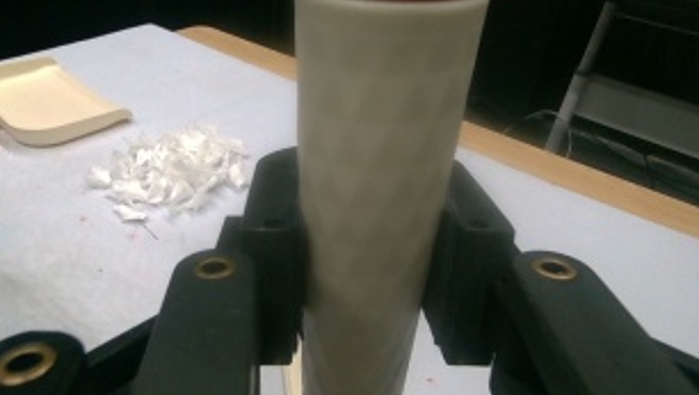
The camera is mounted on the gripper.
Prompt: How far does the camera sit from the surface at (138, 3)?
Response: 130.2 centimetres

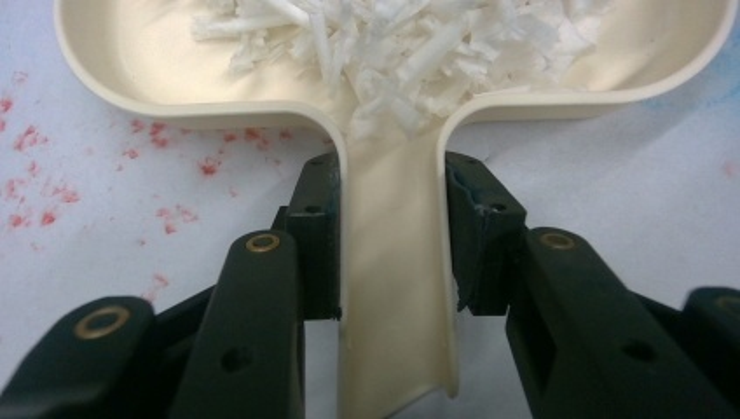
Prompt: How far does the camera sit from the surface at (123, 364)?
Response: 4.4 centimetres

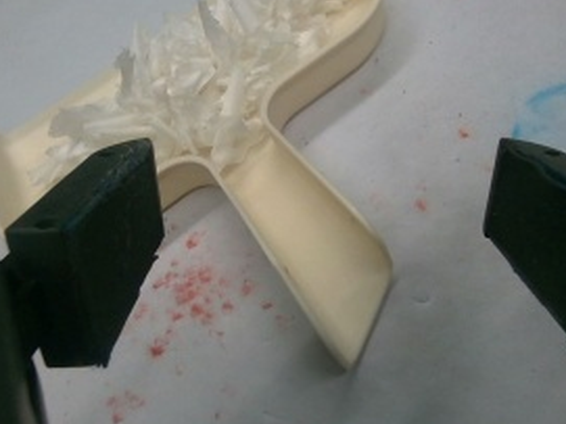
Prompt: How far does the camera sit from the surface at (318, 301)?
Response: 13.4 centimetres

